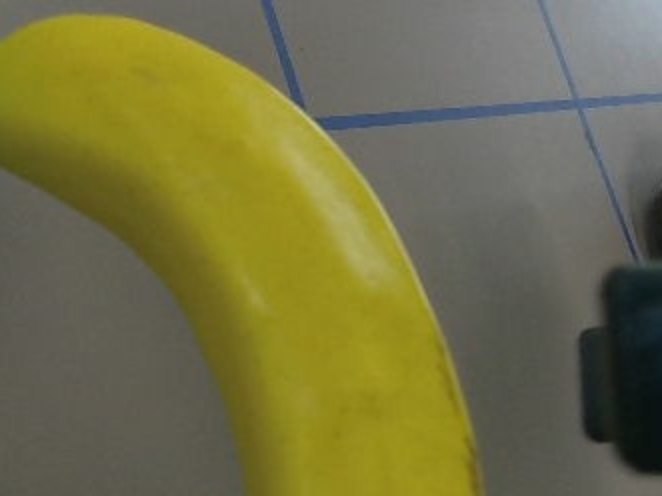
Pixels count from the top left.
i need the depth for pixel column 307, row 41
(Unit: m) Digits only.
0.657
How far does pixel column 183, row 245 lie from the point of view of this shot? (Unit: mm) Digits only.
153
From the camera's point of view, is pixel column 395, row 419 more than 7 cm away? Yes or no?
Yes.
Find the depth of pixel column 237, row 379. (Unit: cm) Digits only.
14.8
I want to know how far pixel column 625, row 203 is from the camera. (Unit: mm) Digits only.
929
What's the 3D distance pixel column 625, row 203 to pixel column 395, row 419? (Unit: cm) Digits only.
84.0
